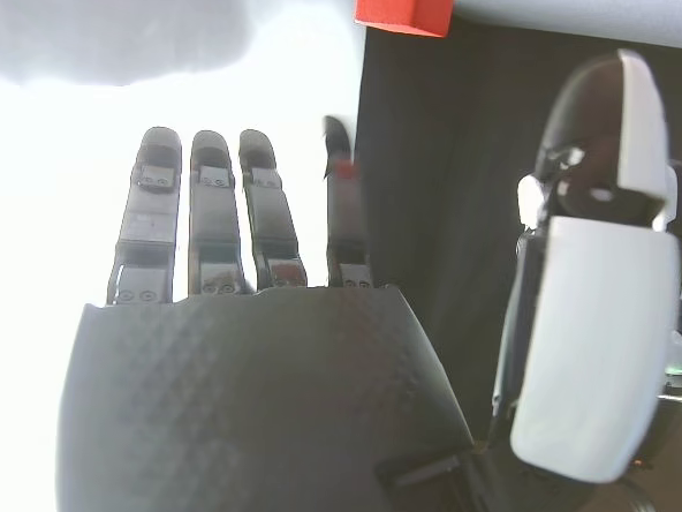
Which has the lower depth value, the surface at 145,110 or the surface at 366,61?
the surface at 145,110
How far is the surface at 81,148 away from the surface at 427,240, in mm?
751 millimetres
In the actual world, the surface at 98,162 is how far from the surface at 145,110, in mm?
67 millimetres
